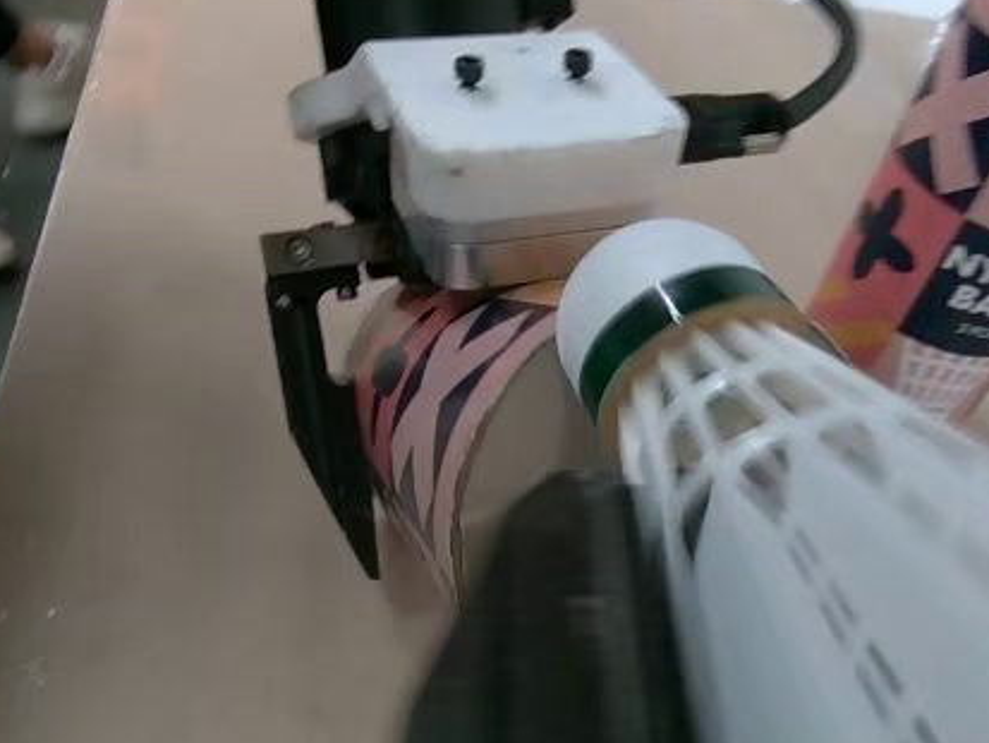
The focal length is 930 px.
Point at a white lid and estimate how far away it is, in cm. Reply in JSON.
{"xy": [650, 252], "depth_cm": 10.9}
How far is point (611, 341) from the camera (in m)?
0.10
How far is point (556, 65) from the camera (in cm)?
17.9
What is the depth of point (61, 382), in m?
0.27
